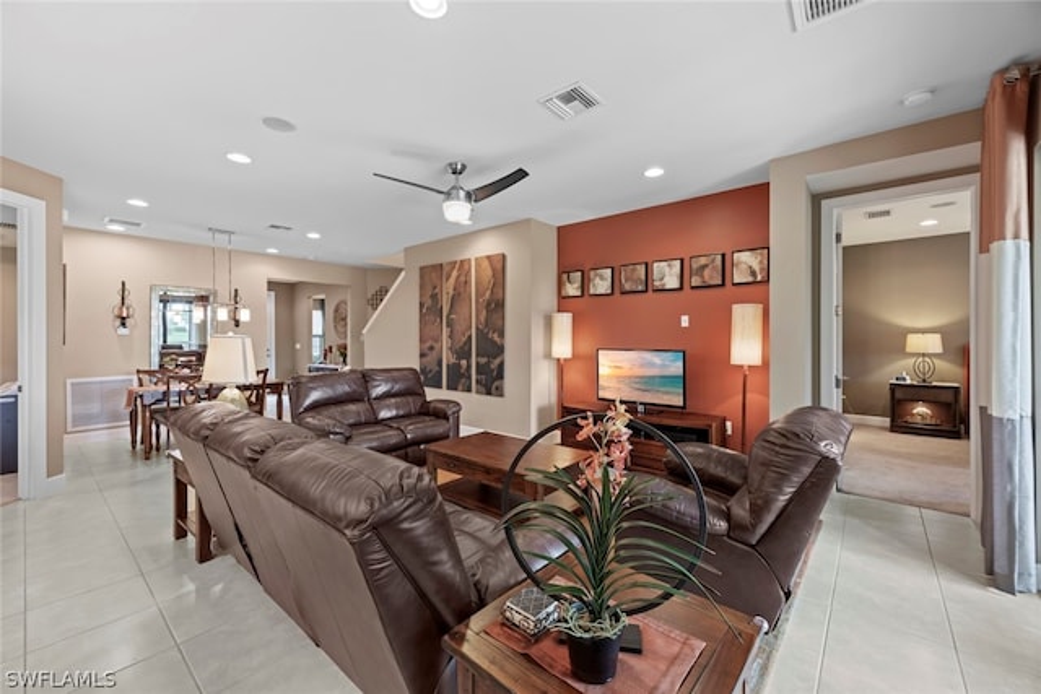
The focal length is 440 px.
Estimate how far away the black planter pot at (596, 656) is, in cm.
90.0
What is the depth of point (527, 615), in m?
1.068
